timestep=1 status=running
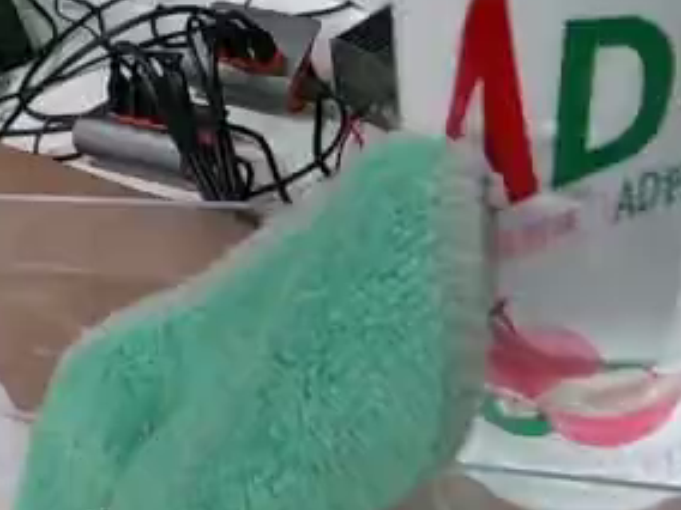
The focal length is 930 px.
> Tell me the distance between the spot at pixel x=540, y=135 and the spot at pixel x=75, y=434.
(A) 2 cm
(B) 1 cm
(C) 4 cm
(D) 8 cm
(D)
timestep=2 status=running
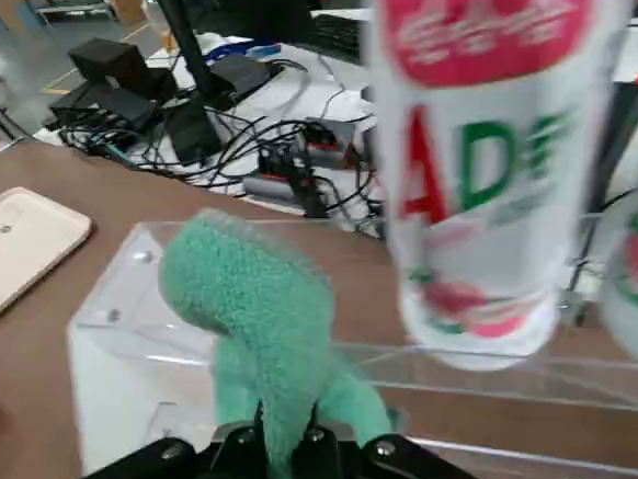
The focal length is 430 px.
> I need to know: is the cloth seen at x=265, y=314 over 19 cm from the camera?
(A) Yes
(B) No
(B)
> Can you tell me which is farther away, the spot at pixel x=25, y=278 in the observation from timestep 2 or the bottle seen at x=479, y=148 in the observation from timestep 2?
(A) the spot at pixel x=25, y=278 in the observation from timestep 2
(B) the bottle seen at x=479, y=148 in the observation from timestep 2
(A)
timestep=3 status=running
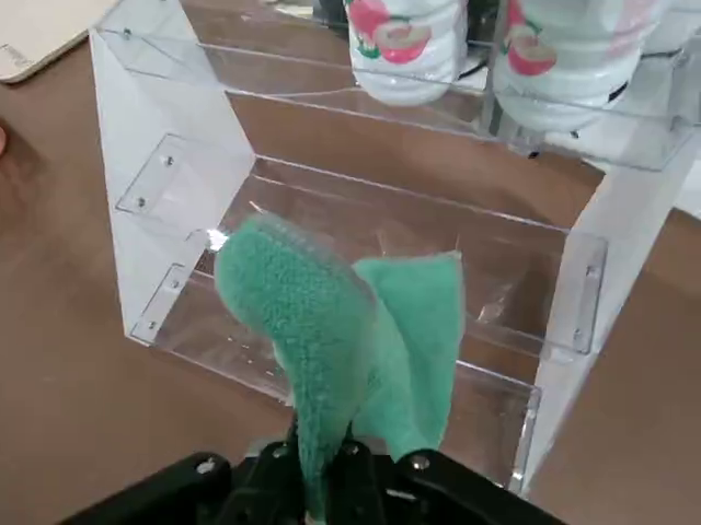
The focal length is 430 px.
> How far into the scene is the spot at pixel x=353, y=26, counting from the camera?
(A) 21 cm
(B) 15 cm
(A)
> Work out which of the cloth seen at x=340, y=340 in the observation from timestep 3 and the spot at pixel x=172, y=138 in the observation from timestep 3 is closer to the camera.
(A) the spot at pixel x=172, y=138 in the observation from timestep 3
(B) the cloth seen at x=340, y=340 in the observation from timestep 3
(B)
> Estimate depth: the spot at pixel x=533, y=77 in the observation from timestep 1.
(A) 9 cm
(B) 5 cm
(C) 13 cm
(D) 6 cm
(C)
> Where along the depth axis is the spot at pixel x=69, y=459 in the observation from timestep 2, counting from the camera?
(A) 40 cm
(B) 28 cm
(A)
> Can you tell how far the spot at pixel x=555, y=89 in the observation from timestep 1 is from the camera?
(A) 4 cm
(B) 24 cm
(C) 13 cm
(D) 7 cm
(C)
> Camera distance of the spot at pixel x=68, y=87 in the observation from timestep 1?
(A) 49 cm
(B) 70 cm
(B)
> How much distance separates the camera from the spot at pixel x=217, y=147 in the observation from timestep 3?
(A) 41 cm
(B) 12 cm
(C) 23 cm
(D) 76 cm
(A)
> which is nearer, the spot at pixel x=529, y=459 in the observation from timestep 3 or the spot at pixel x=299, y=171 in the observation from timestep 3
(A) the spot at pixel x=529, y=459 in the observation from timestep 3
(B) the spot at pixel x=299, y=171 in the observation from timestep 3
(A)
